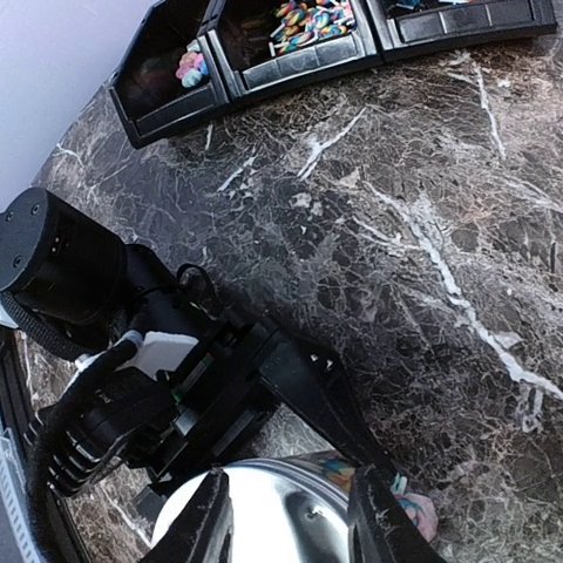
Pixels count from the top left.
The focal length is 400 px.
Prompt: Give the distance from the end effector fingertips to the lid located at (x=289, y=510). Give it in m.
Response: 0.017

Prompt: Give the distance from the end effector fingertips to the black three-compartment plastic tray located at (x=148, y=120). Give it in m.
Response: 0.334

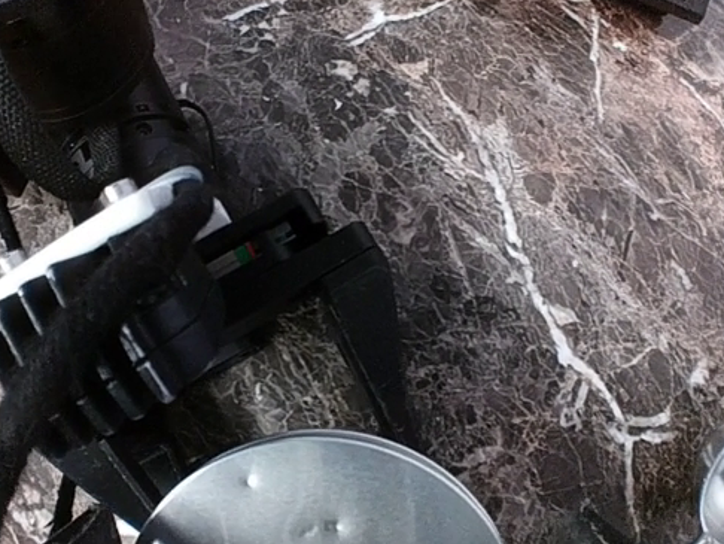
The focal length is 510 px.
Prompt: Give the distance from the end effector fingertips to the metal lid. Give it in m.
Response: 0.006

